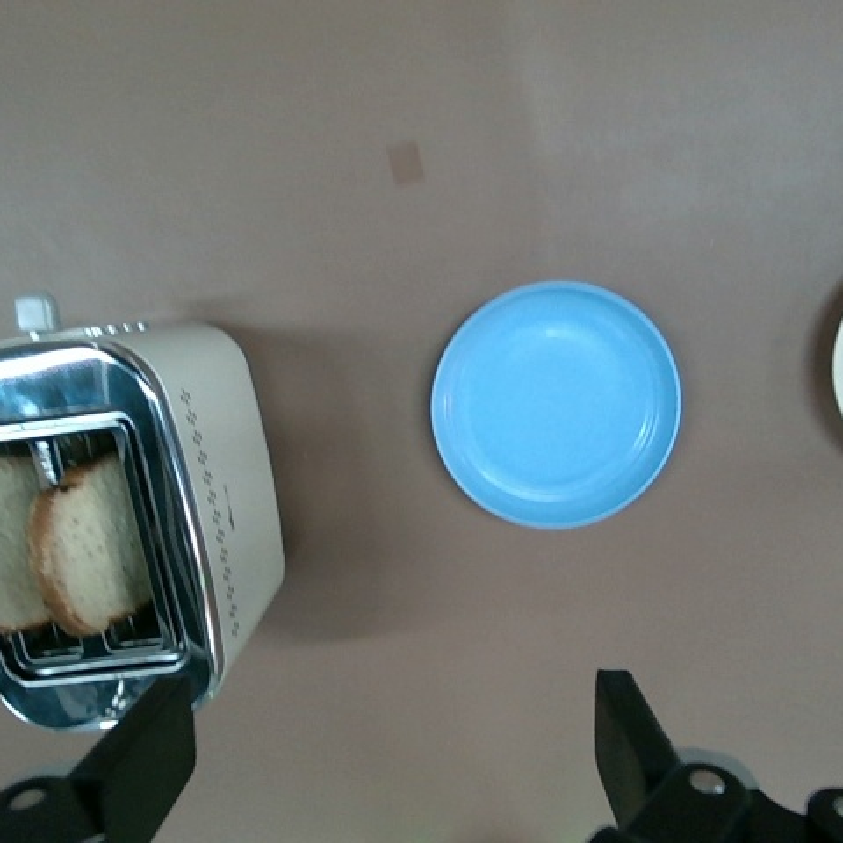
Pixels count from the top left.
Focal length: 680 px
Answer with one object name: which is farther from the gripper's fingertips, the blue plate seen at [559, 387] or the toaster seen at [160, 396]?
The blue plate
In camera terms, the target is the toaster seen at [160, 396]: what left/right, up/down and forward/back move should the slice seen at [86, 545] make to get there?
Right 4.3 cm, then up 8.7 cm, then forward 0.1 cm
